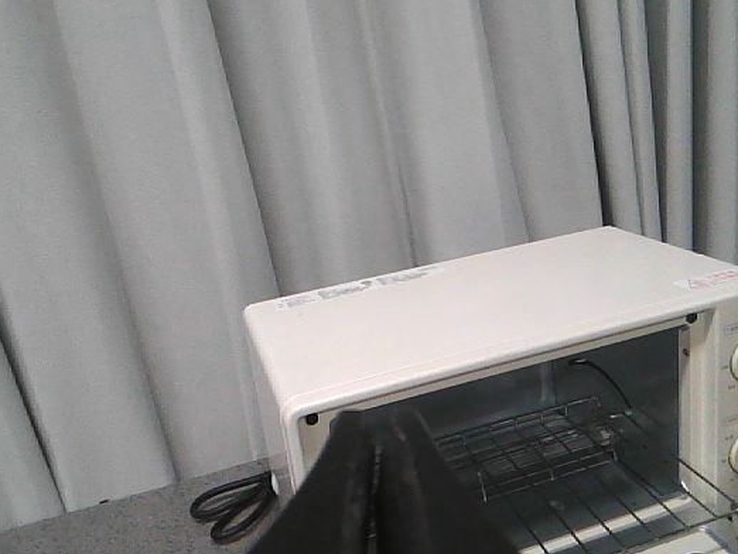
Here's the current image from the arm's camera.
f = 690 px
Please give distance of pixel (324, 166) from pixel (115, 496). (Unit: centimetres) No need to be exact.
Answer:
39 cm
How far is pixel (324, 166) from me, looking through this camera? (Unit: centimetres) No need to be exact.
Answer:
69 cm
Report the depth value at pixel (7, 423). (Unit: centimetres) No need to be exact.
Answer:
65 cm
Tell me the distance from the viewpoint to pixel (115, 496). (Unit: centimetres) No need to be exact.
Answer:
70 cm
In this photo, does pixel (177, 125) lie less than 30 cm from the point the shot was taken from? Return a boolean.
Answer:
false
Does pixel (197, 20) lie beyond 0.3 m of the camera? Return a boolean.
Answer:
true
